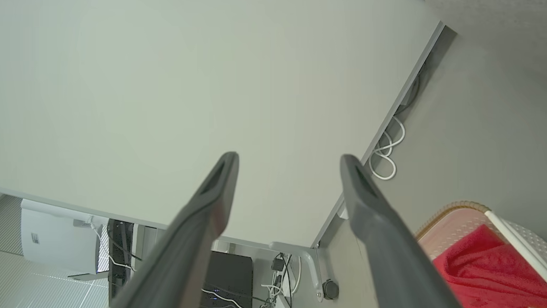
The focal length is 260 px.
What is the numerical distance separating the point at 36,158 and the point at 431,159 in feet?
3.741

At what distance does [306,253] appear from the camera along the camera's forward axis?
1.042 meters

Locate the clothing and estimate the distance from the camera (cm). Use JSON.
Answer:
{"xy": [489, 277], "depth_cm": 31.5}

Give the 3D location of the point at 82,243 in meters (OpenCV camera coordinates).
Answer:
(-0.771, 0.360, 1.072)

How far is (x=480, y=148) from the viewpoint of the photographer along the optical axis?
1.715ft

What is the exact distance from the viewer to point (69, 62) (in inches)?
25.66

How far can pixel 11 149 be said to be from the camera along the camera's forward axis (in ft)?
2.541

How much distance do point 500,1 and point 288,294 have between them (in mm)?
1429

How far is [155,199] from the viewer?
893 millimetres

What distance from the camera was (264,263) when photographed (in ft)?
6.508

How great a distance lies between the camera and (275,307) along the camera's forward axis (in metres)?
1.400

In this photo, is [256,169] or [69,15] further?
[256,169]

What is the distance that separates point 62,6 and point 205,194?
766 mm

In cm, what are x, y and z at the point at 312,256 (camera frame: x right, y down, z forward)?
(15.5, 41.1, 103.0)

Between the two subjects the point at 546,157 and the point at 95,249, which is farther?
the point at 95,249

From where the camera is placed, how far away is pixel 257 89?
2.331 ft

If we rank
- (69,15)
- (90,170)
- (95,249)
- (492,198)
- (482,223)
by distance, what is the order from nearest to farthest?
(482,223), (492,198), (69,15), (90,170), (95,249)

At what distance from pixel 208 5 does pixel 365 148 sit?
603mm
